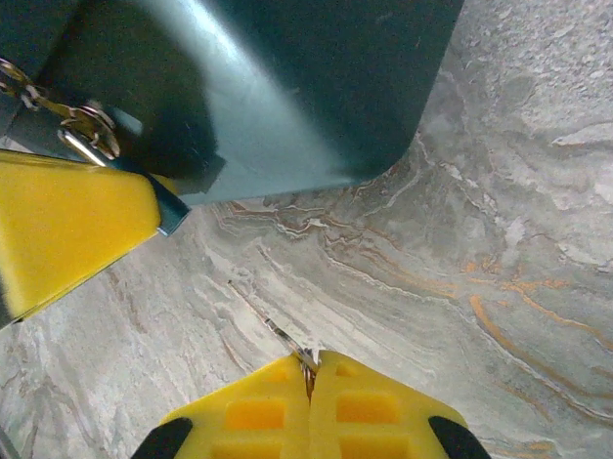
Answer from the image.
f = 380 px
1. Can you measure the point at [171, 176] to the point at [196, 326] in centimeters? Round it.
13 centimeters.
2. Please tell me the depth of the point at [504, 353] as seen from the camera. [centimeters] Round it.
13 centimeters.
3. How far does the point at [327, 224] lie from the point of view of this shot in centimeters? Round it.
18 centimeters.
4. Give an estimate of the distance between the point at [555, 447] and the point at [243, 149]. [centimeters] Round it.
13 centimeters.
5. Can you see whether the point at [171, 176] or the point at [196, 326] is farther from the camera?
The point at [196, 326].
6. closer to camera: the point at [243, 149] or the point at [555, 447]?
The point at [243, 149].
7. Would you say the point at [320, 285] lies more than 23 centimeters from where the camera is? (yes/no)
No.
8. Kindly provide the distance between the point at [327, 224] and the point at [320, 285]. [centimeters] Round it.
3 centimeters.
